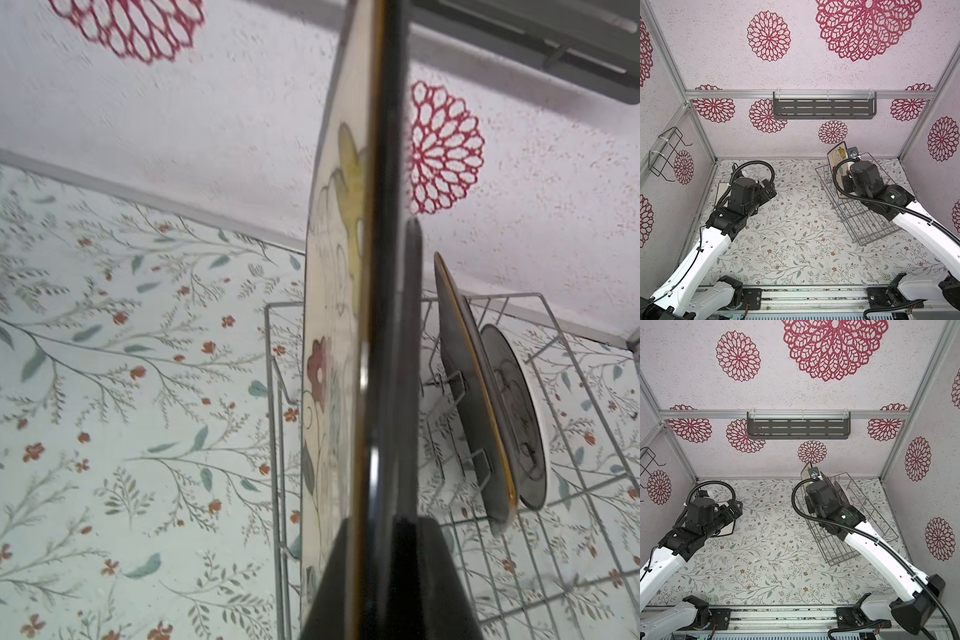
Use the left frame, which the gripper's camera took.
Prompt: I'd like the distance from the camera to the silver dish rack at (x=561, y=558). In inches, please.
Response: around 15.3 in

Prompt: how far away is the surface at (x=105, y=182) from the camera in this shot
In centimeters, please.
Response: around 63.9 cm

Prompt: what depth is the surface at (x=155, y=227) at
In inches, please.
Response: around 23.6 in

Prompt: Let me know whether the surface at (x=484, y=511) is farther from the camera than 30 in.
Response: no

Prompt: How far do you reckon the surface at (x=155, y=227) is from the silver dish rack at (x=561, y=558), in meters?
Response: around 0.643 m

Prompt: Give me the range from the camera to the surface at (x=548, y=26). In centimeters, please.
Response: around 26.9 cm

